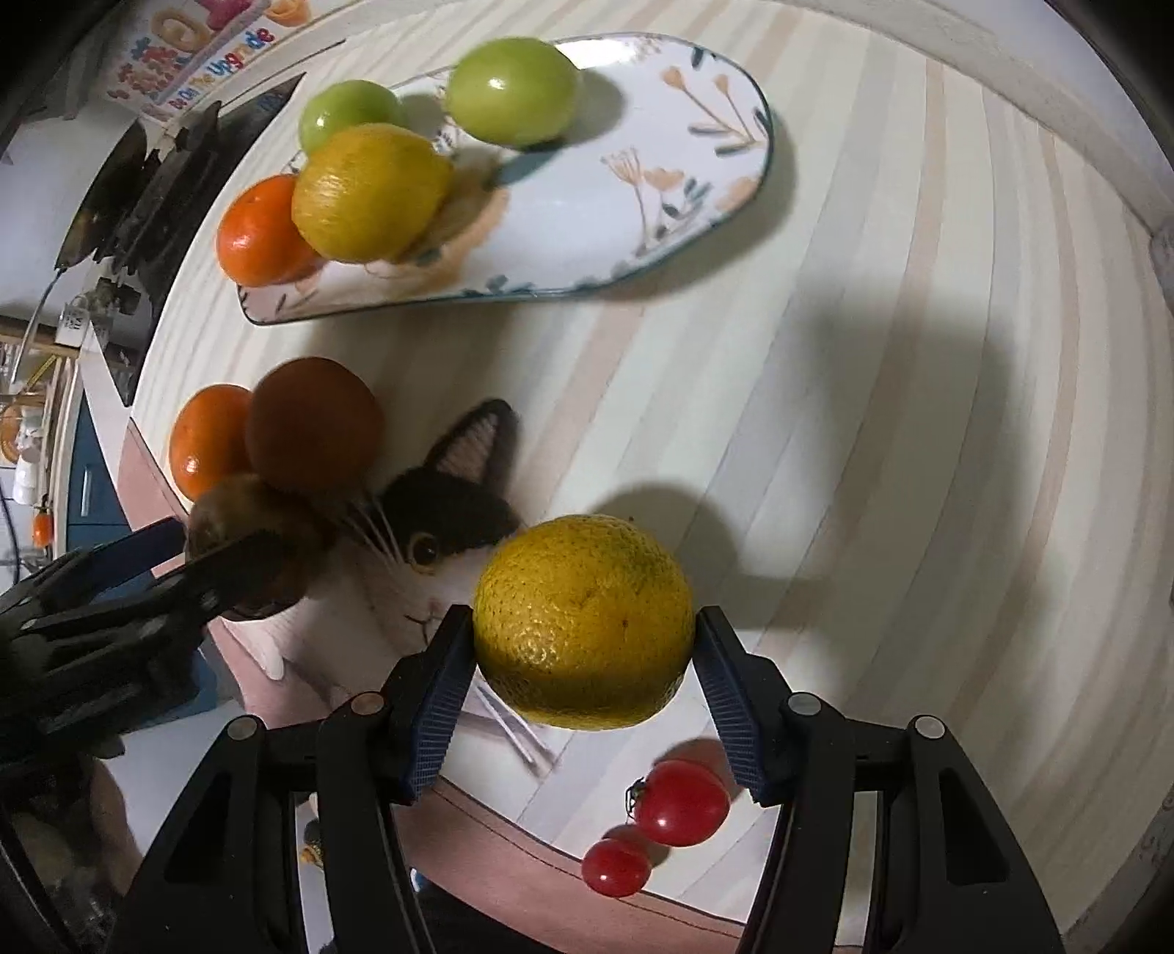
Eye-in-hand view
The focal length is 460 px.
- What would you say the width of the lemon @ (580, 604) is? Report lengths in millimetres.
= 53
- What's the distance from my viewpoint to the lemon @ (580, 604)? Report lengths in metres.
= 0.096
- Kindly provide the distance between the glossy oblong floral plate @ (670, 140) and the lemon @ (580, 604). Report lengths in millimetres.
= 175
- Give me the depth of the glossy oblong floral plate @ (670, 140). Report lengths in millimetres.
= 138
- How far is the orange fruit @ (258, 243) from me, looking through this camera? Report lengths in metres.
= 0.145
